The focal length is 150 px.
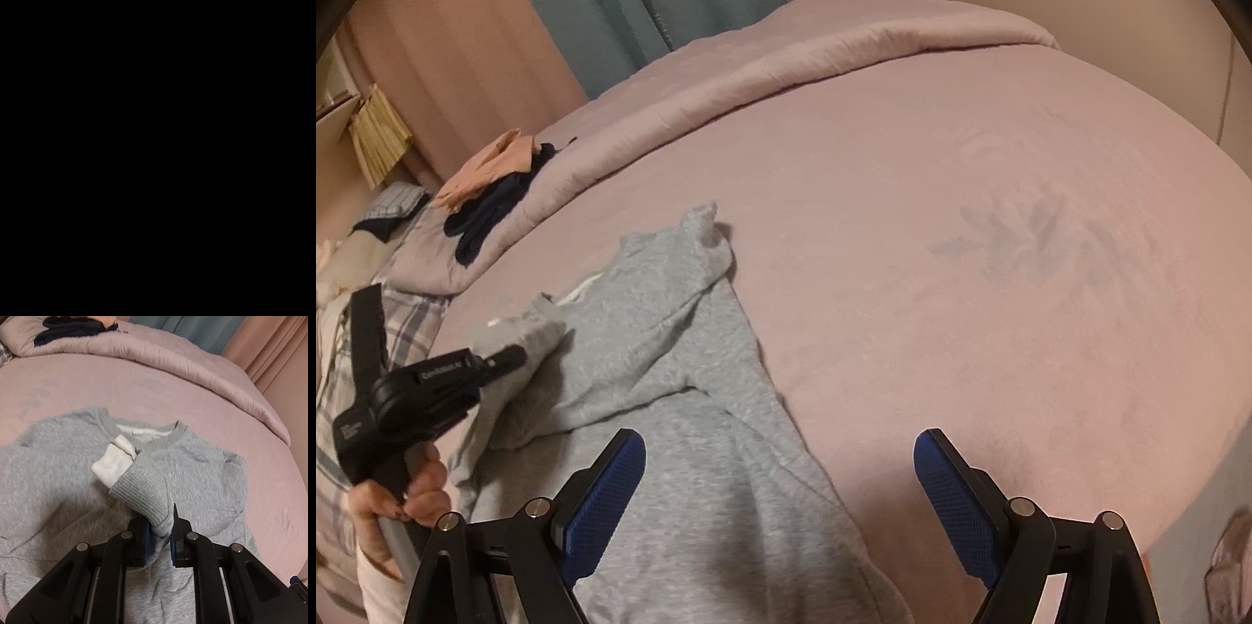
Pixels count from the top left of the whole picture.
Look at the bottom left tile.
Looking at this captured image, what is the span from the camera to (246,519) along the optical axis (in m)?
0.213

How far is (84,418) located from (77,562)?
0.201 metres

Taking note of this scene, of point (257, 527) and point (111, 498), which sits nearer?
point (111, 498)

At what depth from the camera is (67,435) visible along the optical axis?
0.179 m

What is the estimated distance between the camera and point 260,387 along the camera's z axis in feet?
3.435

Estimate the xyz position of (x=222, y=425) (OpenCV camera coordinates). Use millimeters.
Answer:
(184, -123, 352)

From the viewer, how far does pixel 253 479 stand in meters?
0.283

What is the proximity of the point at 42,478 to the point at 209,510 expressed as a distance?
0.748ft

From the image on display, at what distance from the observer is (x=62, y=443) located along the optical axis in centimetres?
17.2

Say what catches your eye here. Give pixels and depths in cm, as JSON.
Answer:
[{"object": "pink bed", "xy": [89, 382], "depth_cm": 26.5}, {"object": "ribbed grey sleeve cuff", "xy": [145, 496], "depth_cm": 8.9}, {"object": "grey knit sweatshirt", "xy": [50, 482], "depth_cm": 14.2}]

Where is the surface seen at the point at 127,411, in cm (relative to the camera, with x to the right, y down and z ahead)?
(-4.9, -10.6, 24.8)

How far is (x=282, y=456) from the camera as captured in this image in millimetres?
479

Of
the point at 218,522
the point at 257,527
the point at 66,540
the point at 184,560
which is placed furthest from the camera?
the point at 257,527

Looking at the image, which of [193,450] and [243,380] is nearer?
[193,450]

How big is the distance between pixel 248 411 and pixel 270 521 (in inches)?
19.65

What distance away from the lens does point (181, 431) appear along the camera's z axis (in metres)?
0.249

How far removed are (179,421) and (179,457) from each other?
81 millimetres

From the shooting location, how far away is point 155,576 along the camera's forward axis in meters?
0.127
